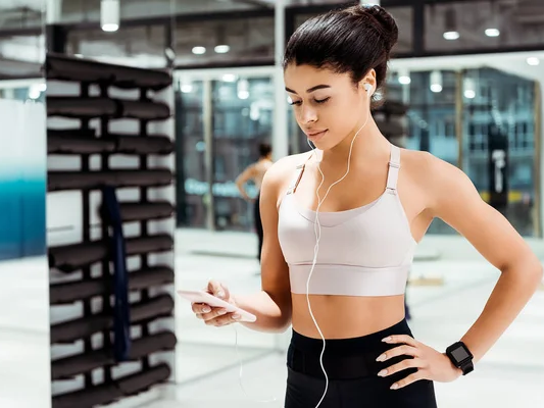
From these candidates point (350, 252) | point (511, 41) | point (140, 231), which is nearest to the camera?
point (350, 252)

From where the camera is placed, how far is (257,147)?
6.89m

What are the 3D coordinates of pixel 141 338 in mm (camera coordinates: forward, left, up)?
(5426, 793, -814)

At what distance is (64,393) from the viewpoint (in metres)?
4.75

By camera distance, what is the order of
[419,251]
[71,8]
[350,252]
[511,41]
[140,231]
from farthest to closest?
[419,251] → [511,41] → [140,231] → [71,8] → [350,252]

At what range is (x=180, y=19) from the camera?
5942 mm

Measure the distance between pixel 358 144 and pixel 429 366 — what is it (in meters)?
0.47

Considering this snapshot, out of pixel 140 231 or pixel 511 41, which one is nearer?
pixel 140 231

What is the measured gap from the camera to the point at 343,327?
5.89 feet

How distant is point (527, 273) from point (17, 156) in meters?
2.84

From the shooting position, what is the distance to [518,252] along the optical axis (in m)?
1.84

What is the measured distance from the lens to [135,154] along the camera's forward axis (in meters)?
5.28

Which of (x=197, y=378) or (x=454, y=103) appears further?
(x=454, y=103)

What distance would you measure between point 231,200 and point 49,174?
7.77 ft

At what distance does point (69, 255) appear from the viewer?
182 inches

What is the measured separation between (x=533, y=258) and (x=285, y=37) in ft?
17.1

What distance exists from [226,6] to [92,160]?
1.98 m

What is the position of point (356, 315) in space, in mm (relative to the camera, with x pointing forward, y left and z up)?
(1795, -170, -224)

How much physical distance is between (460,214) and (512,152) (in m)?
5.83

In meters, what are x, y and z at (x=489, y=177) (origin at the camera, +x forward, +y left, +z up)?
(7.71, -1.87, 0.22)

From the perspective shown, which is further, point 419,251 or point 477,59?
point 419,251

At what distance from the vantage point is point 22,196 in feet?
13.6

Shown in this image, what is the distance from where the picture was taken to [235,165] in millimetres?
6745
